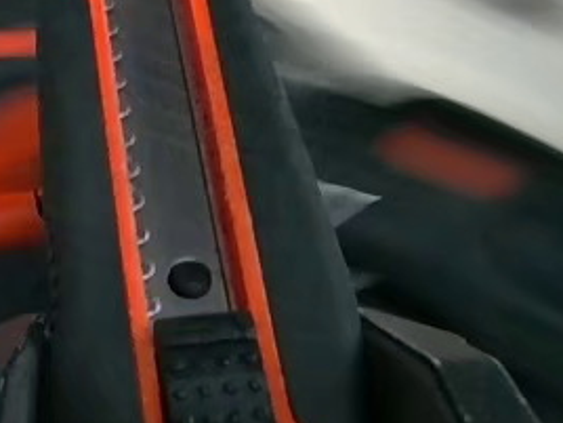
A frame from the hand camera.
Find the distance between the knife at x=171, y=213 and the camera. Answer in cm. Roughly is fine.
Around 10 centimeters.
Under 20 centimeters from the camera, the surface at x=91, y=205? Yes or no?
Yes.
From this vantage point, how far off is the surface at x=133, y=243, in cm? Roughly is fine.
Around 10 centimeters.
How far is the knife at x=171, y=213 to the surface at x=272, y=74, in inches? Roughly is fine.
Around 1 inch.
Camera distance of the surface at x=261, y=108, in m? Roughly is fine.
Around 0.11 meters.
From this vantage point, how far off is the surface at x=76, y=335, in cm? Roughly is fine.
Around 8 centimeters.
